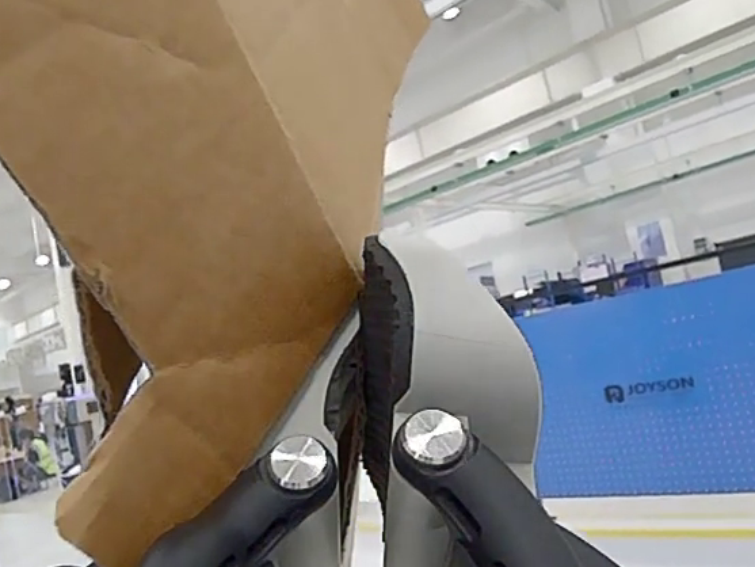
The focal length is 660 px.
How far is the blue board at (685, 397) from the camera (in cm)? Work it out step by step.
Actual size ≈ 88.3 cm
Opposite edges: (673, 285), (697, 493)
Size in pixels = √((697 - 673)² + (493 - 285)²) = 209 px
Depth = focal length · actual size / size in pixels = 660 · 88.3 / 209 = 278.8 cm
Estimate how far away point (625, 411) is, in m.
2.863
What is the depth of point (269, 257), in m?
0.102
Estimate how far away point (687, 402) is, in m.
2.695
